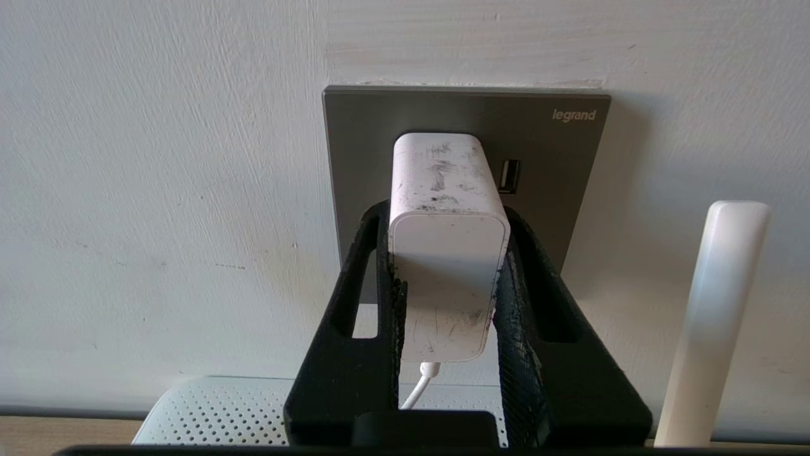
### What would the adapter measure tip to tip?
About 6.8 cm

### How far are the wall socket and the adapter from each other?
About 5.2 cm

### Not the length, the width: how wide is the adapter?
About 2.8 cm

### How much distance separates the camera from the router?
About 21.3 cm

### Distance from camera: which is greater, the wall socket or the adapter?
The wall socket

